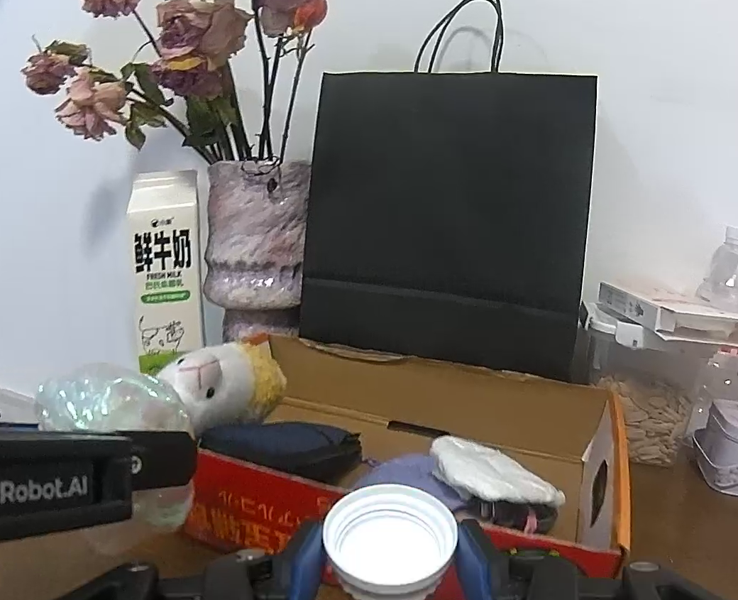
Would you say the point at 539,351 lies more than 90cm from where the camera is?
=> no
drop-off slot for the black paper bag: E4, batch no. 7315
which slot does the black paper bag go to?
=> The black paper bag goes to slot E4.
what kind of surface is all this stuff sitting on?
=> It's on a brown tabletop against a plain, pale wall.
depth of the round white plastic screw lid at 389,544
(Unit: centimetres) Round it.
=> 13
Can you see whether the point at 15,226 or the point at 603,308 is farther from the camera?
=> point at 15,226
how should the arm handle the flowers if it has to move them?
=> Move them slowly by the vase and avoid touching the petals, since they look dry and fragile.
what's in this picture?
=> A gripper holds a round white cap-like object in front of an open cardboard box with a plush toy and soft items, with a milk carton, a vase of dried-looking flowers and a black paper bag behind it.
